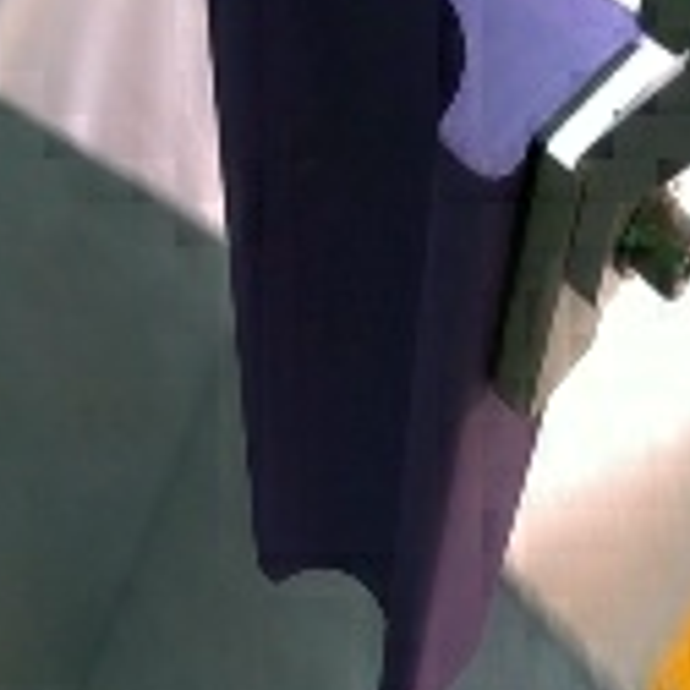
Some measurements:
[request] what is distance of point x=292, y=145 to the camera
Reply in plain English.
[reply] The depth is 169 mm.
[request] From where this photo was taken, how far away is point x=555, y=84? Reply in plain English.
[reply] Roughly 126 mm.
[request] Estimate the distance from the camera to point x=156, y=210. Reply in plain English.
[reply] Depth: 472 mm.
[request] What's the distance to point x=517, y=271 from the camera position? Reply in plain English.
[reply] 133 mm, roughly.
[request] Please tell me the depth of point x=188, y=621 as seen from the camera. Reply in plain English.
[reply] The camera is 417 mm from point x=188, y=621.
[request] farther from camera: point x=298, y=621 than point x=594, y=265? Yes or no?
[reply] yes
